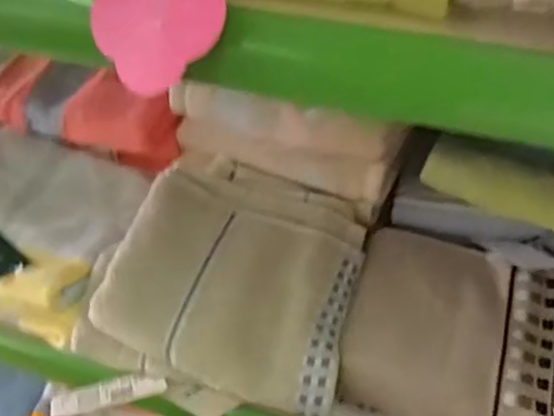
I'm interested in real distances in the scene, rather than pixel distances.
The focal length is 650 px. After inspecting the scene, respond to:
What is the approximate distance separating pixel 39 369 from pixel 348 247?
28.8cm

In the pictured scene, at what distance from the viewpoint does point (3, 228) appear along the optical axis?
1.812 feet

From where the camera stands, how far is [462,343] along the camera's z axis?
1.463 feet

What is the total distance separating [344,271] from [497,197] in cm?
14.5

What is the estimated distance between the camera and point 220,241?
0.503 meters

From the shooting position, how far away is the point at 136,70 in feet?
0.850

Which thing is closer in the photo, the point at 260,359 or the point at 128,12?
the point at 128,12

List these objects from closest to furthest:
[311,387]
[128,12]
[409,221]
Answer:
[128,12] → [311,387] → [409,221]

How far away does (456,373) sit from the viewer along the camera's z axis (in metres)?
0.423

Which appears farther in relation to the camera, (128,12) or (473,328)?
(473,328)

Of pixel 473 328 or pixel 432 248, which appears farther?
pixel 432 248

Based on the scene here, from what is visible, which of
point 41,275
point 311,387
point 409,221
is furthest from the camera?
point 409,221

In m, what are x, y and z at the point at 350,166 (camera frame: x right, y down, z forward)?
(0.061, -0.034, 0.531)

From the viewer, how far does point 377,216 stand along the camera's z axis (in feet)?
1.852

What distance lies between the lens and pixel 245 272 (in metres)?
0.488

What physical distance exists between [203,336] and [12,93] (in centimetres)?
32.3

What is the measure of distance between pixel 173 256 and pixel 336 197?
0.488 feet

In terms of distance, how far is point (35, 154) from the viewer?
60.5 cm

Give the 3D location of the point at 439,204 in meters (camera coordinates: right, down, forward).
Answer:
(0.143, -0.003, 0.563)

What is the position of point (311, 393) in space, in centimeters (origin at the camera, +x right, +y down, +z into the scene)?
(2.4, 12.8, 43.9)

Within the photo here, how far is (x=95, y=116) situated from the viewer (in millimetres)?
586

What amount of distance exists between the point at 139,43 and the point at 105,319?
0.260 metres
